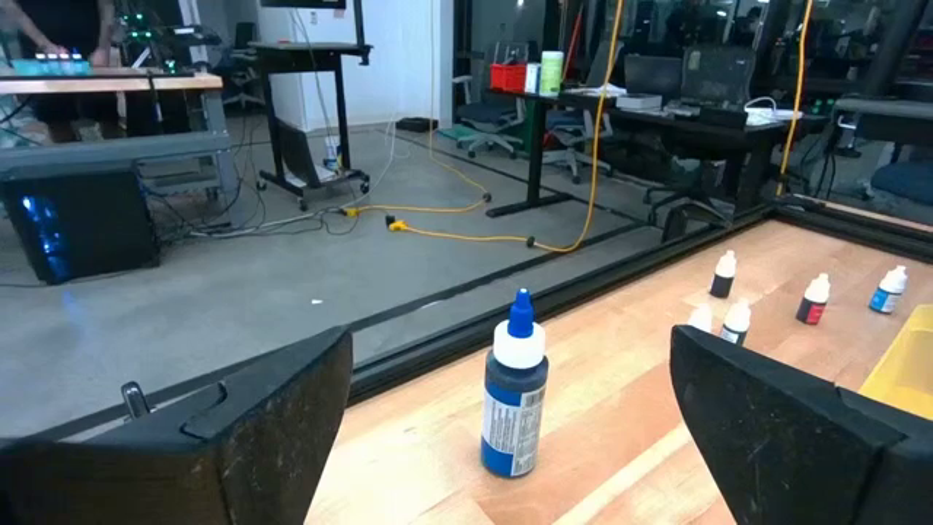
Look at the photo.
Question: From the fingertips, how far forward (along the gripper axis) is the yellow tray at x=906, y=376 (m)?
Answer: 0.168 m

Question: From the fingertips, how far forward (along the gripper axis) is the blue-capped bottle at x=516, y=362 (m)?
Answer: 0.116 m

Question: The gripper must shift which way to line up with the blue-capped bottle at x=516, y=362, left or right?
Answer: Right

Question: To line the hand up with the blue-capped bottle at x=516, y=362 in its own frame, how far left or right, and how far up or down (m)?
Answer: 0.013 m to the right, 0.074 m down

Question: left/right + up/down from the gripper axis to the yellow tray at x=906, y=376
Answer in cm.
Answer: 27.4 cm to the right, 11.6 cm down

